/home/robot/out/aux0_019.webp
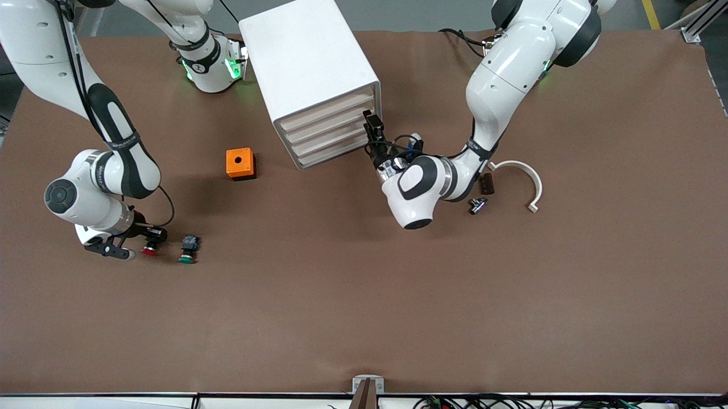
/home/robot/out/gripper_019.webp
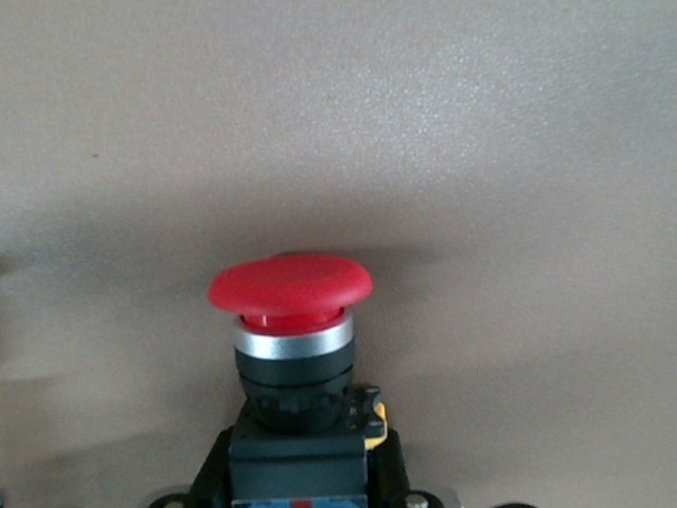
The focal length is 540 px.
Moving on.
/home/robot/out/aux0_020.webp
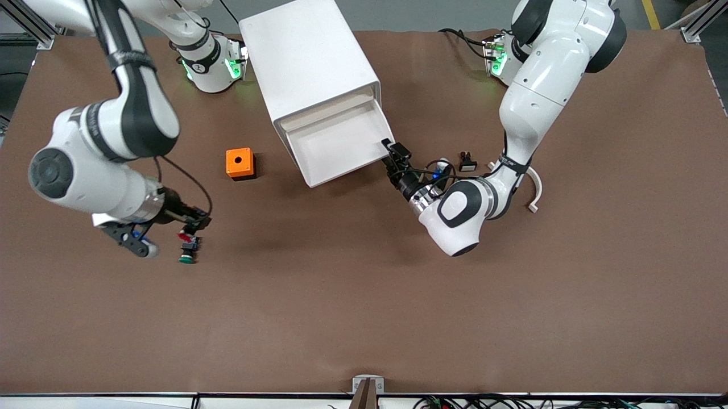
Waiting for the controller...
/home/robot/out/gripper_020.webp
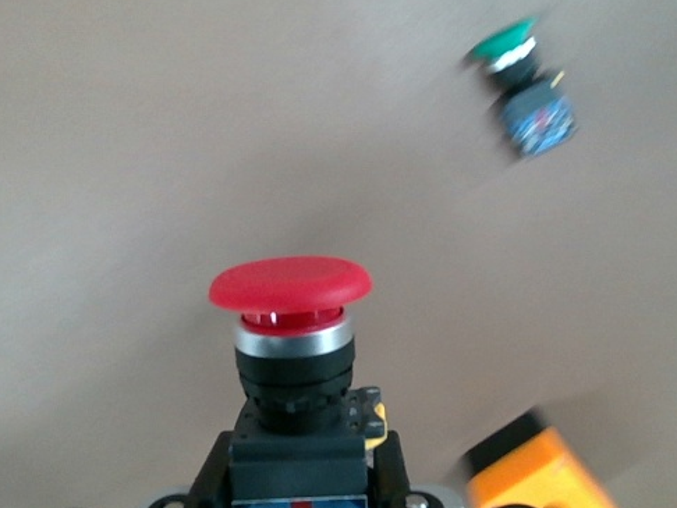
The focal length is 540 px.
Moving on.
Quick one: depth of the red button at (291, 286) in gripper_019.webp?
Somewhere near 12.3 cm.
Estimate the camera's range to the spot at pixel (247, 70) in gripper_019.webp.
Approximately 14.1 cm.
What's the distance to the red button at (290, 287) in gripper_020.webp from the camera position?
12.4 cm.
